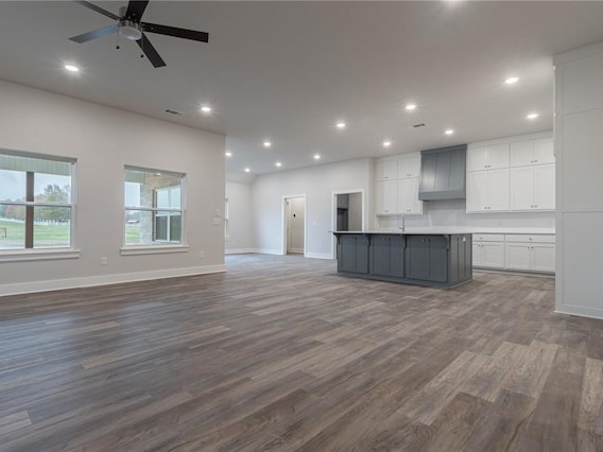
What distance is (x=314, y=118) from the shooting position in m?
6.19

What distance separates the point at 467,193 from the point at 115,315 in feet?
25.1

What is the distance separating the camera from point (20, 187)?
4.87 meters

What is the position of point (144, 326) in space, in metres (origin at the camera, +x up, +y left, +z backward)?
(-1.00, 1.57, -3.26)

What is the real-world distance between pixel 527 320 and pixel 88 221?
20.5 feet

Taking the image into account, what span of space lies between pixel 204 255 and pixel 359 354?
16.4ft

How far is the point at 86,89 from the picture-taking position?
15.9 feet

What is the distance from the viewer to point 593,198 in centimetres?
359

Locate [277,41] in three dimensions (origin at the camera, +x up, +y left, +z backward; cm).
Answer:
(202, 26, -360)

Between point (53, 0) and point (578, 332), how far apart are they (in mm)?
5716

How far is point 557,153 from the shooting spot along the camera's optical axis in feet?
12.6

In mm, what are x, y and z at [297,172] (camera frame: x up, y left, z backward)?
(1812, 133, -11117)

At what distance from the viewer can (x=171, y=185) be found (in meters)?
6.61

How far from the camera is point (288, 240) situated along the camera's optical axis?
1272 centimetres

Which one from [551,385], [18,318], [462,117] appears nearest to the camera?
[551,385]

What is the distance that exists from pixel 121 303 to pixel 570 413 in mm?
4435

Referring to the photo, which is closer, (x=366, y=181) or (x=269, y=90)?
(x=269, y=90)

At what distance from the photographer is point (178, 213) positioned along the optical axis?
6.61 metres

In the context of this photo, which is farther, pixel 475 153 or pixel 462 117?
pixel 475 153

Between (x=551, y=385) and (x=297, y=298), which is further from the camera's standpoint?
(x=297, y=298)

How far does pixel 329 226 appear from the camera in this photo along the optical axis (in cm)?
1019

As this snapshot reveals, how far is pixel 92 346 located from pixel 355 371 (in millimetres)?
2150

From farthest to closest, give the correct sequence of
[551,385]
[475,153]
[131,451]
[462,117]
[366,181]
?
[366,181], [475,153], [462,117], [551,385], [131,451]
